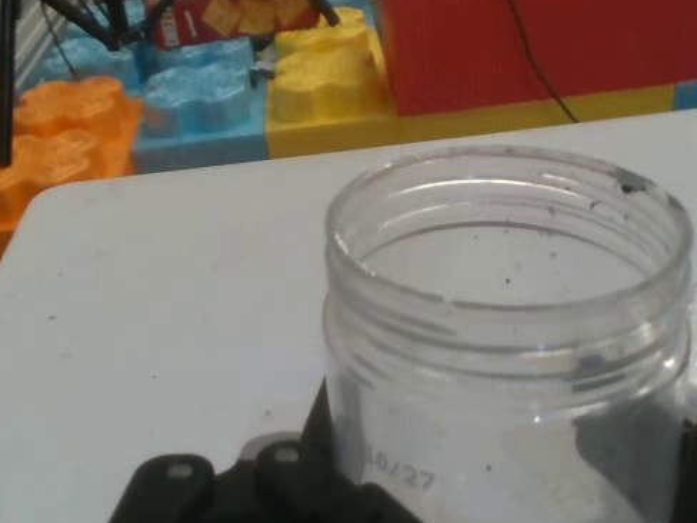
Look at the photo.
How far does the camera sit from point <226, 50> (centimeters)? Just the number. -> 100.3
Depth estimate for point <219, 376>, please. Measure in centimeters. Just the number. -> 46.2
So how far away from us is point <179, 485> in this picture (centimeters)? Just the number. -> 12.5
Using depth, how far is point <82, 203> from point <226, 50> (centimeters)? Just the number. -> 43.4
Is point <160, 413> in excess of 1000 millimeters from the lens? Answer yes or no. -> No
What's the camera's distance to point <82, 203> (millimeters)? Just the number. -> 623
